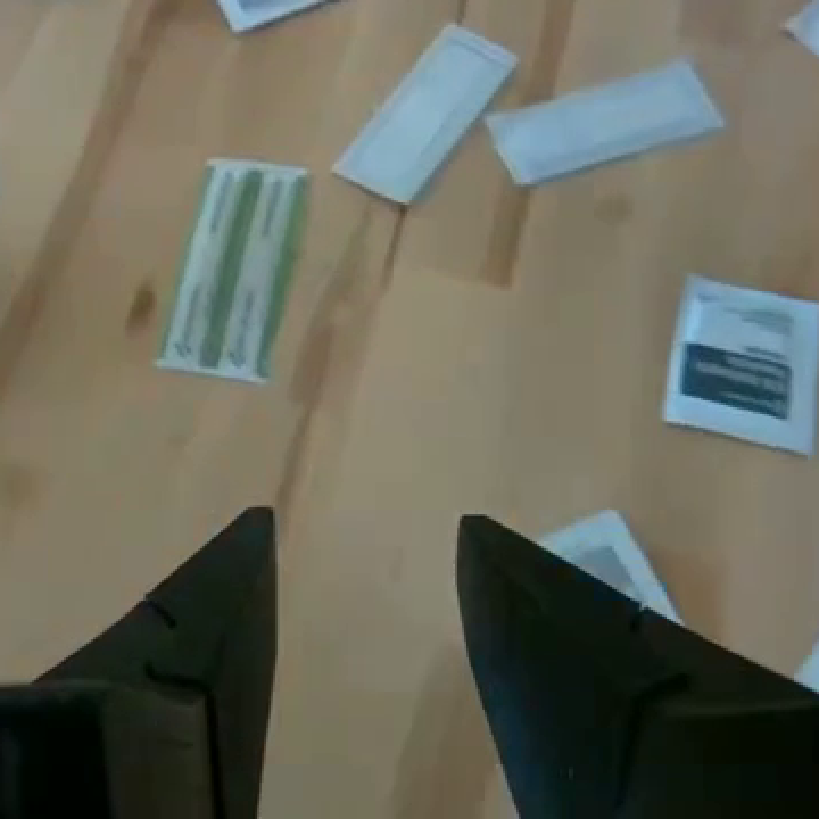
The arm's lateral step to align the jaws with the square packet located at (747,360) is 6 inches right.
In this image, the greenish strip located at (237,265) sits on the gripper's left.
Relative to the camera, the square packet located at (747,360) sits at a depth of 10 inches.
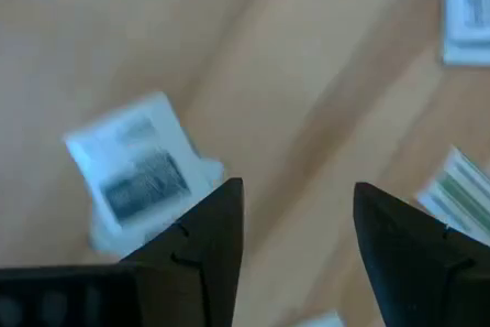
The arm's lateral step to align the jaws with the square packet located at (136,171) is 3 inches left.
In this image, the green-striped strip located at (488,207) sits on the gripper's right.
Relative to the camera, the square packet located at (136,171) sits at a depth of 7 inches.
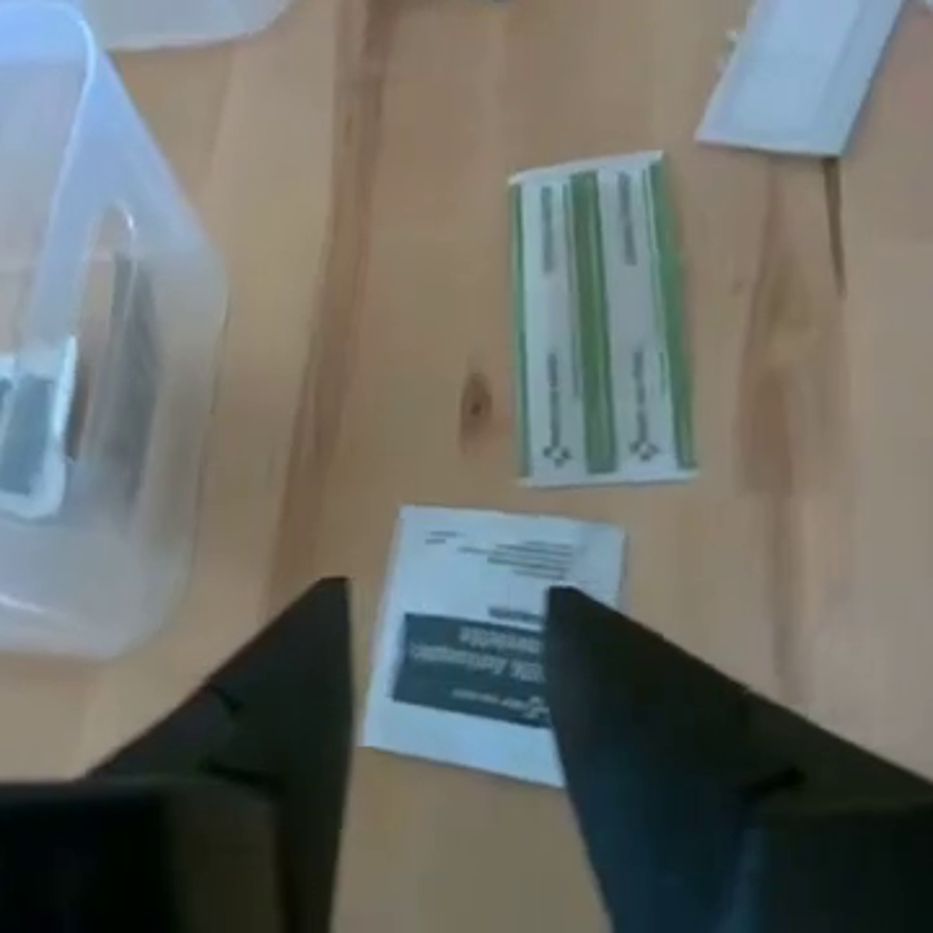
The arm's lateral step to align the jaws with the dark-patched packet located at (24,428) is 3 inches left.
In this image, the green-striped strip located at (602,317) sits on the gripper's right.
Relative to the camera, the dark-patched packet located at (24,428) sits at a depth of 6 inches.
